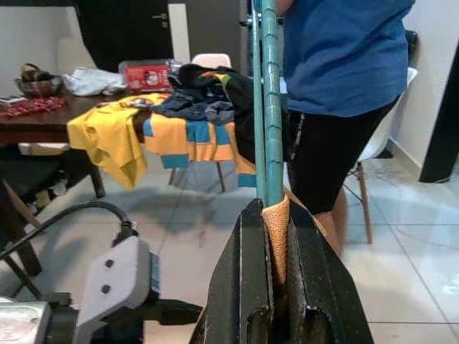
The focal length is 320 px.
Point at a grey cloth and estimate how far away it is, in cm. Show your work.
Location: (218, 111)
Endpoints: (205, 113), (233, 113)
Span in the image = 233 - 205 = 28 px
True span ≈ 8.7 cm
Depth = focal length × true span / span in the image = 320 × 8.7 / 28 = 99.4 cm
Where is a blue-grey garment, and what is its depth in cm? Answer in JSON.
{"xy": [347, 44], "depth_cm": 66.5}
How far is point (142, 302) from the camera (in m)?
0.19
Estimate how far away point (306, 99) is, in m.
0.73
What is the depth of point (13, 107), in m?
1.03
